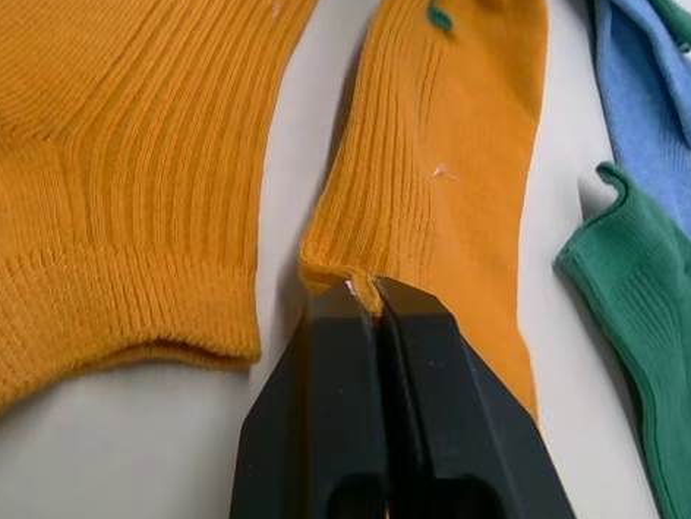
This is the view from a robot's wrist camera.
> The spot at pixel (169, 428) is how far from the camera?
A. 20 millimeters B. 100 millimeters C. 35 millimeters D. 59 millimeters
B. 100 millimeters
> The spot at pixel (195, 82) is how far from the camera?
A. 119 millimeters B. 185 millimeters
A. 119 millimeters
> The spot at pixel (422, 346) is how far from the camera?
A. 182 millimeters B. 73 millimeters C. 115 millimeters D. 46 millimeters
B. 73 millimeters
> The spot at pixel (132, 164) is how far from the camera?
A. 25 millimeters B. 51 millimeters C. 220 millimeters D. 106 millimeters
D. 106 millimeters
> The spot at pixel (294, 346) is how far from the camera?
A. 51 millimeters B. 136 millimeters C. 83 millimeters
C. 83 millimeters
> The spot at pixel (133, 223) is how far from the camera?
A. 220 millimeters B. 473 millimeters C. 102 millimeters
C. 102 millimeters
